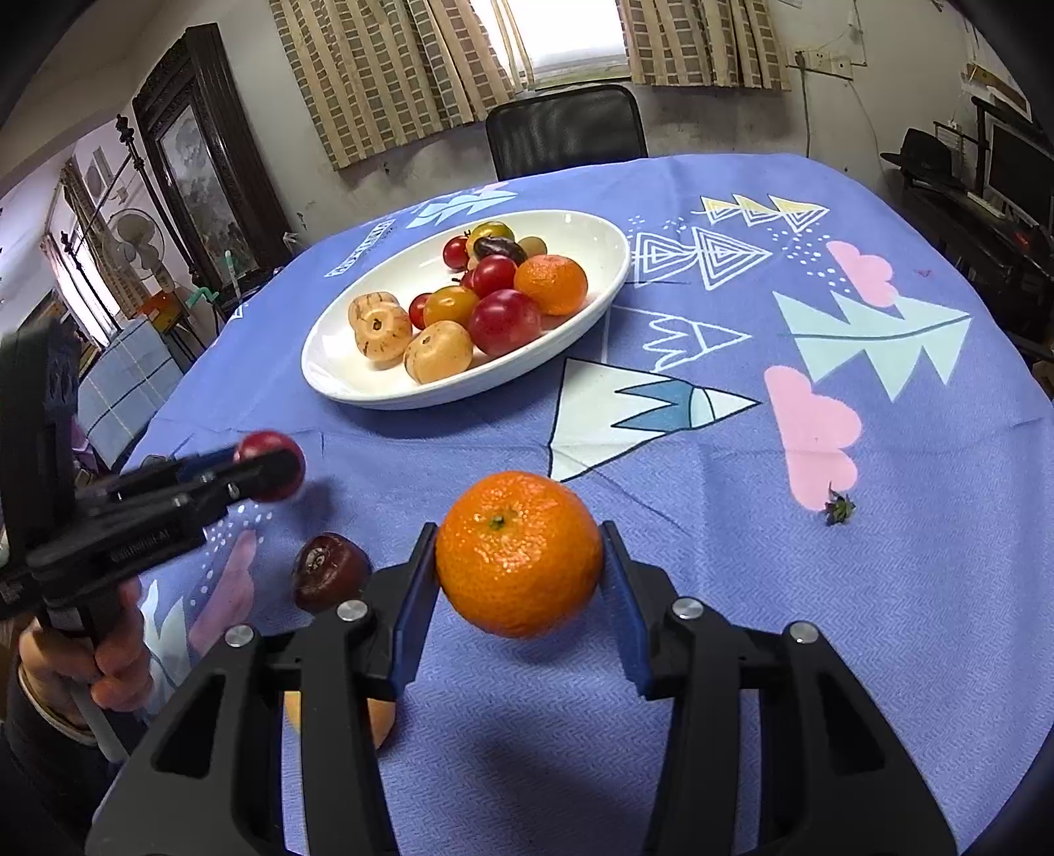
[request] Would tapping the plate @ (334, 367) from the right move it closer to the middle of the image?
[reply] no
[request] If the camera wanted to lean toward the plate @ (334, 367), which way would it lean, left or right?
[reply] left
